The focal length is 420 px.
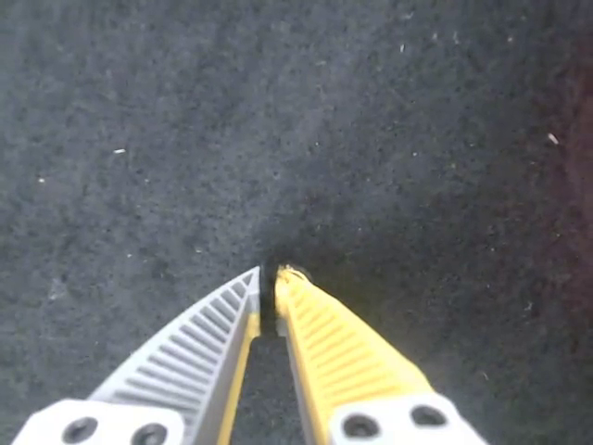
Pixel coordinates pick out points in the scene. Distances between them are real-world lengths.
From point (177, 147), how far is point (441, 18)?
78 millimetres

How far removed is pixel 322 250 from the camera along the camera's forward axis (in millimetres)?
128

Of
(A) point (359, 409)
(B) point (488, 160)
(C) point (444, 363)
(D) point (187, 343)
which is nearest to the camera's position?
(A) point (359, 409)

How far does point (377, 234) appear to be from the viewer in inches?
4.98

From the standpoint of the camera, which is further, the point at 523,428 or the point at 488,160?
the point at 523,428

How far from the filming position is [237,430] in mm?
150

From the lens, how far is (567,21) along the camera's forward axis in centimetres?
11.0

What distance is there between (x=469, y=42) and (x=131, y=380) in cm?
11.4

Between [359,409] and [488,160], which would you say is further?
[488,160]

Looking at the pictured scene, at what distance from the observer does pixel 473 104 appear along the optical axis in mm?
115

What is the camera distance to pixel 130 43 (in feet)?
0.361

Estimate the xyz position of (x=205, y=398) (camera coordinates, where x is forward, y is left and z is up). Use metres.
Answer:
(0.082, 0.016, -0.035)

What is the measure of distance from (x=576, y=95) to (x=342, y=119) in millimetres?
64

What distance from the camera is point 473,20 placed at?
0.359ft

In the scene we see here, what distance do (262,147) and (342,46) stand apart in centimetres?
3.4

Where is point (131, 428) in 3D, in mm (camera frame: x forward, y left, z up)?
(70, 26, -35)

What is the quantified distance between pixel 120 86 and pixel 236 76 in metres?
0.031

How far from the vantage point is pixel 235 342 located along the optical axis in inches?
4.02

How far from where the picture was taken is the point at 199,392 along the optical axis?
8.4 cm

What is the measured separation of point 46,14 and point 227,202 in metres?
0.067

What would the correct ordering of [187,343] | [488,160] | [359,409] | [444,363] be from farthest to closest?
[444,363] > [488,160] > [187,343] > [359,409]

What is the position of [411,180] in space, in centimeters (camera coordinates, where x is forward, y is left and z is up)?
(12.2, -3.6, 1.1)
